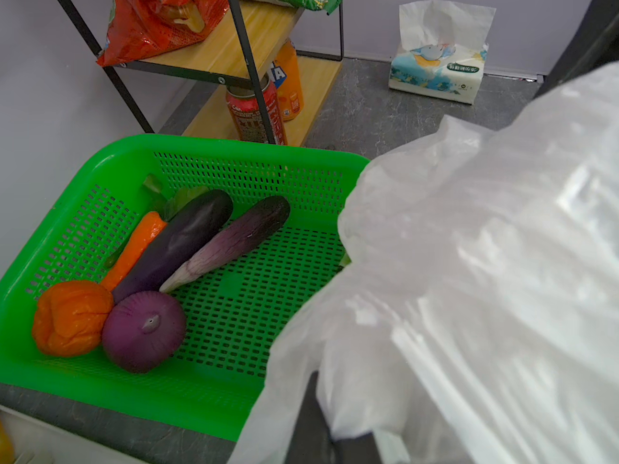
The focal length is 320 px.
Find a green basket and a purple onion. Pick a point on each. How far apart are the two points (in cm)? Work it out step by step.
Green basket: pixel (296, 255), depth ~ 40.3 cm
Purple onion: pixel (146, 322), depth ~ 31.5 cm
Offset in the image plane ~ 14.7 cm
Depth offset = 40.3 - 31.5 = 8.8 cm
Straight-line distance = sqrt(offset in the image plane**2 + depth offset**2) = sqrt(14.7**2 + 8.8**2) = 17.1 cm
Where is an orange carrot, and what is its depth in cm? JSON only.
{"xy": [152, 224], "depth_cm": 40.0}
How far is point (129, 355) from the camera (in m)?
0.306
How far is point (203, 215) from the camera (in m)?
0.394
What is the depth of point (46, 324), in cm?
30.5
